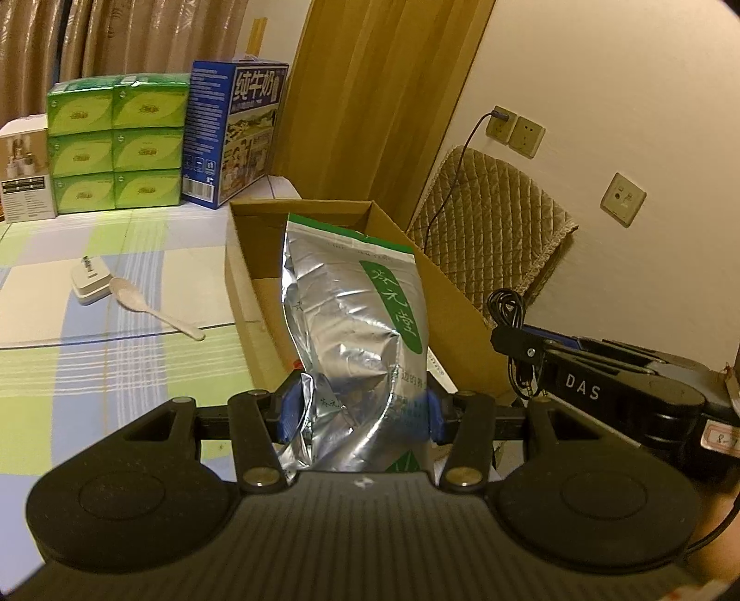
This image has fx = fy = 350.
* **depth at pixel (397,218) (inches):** 43.7
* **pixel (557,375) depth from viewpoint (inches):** 5.9
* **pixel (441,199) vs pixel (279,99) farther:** pixel (441,199)
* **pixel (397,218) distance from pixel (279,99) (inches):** 22.3
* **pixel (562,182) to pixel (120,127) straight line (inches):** 35.9
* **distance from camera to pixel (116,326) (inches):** 13.9
